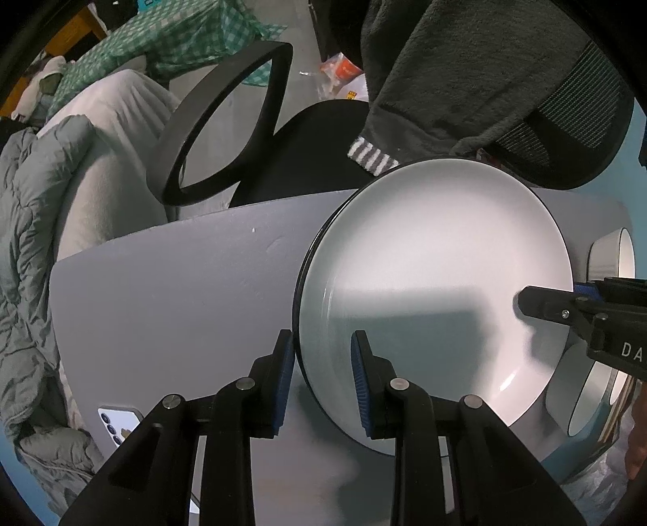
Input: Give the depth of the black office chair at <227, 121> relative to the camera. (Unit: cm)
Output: About 80.2 cm.
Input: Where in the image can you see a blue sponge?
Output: I can't tell, because I don't see any blue sponge.
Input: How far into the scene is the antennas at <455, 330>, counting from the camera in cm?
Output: I can't tell, because I don't see any antennas.
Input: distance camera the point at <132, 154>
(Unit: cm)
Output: I'd estimate 50.4 cm.
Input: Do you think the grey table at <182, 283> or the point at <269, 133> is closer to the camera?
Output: the grey table at <182, 283>
